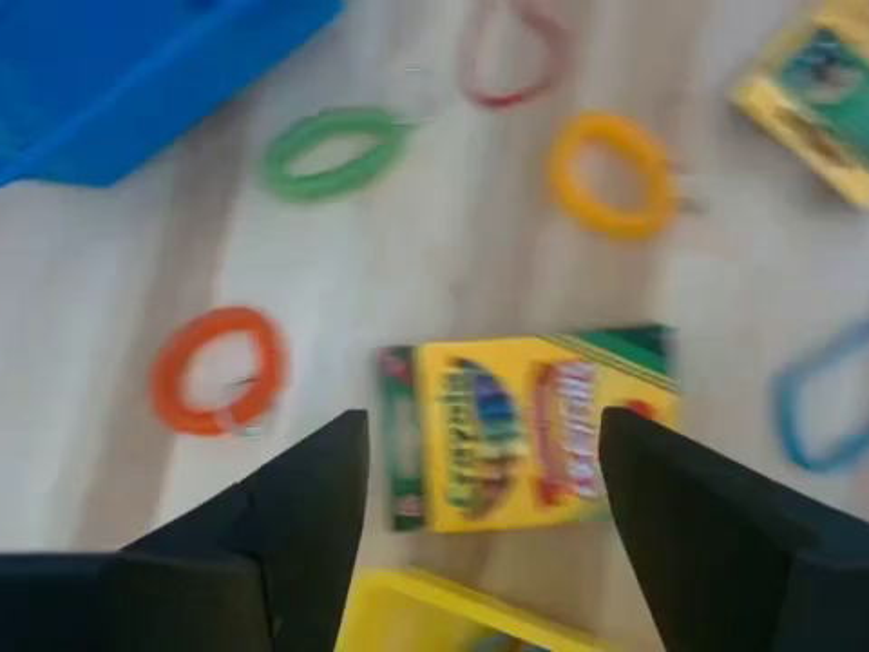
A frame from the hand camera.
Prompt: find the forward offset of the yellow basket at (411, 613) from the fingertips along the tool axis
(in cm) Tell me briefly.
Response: Looks like 7.6 cm.

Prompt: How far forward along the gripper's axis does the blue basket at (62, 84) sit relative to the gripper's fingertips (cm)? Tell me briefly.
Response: 16.6 cm more.

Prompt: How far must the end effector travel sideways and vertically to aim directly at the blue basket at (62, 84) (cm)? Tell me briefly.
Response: 16.8 cm left and 7.0 cm up, then it's aligned.

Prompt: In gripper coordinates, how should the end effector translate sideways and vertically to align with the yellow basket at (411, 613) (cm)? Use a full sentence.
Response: It's 2.0 cm left and 12.1 cm down in the gripper's frame.

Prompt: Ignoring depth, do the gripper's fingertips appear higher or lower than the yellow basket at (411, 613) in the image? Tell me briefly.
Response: The gripper's fingertips are higher in the image.

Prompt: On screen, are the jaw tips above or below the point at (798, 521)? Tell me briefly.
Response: In the picture, the jaw tips are above the point at (798, 521).

